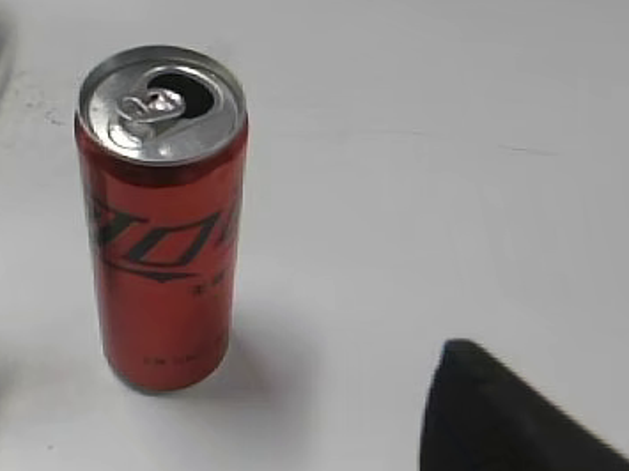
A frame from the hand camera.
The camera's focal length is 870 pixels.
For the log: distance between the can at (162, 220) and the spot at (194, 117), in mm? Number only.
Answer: 32
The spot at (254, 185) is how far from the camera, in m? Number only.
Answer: 0.424
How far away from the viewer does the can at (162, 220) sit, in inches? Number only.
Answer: 10.0
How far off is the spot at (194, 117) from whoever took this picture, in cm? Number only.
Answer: 25.0
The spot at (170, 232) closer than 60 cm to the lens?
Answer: Yes
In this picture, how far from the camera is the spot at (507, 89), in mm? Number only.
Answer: 495
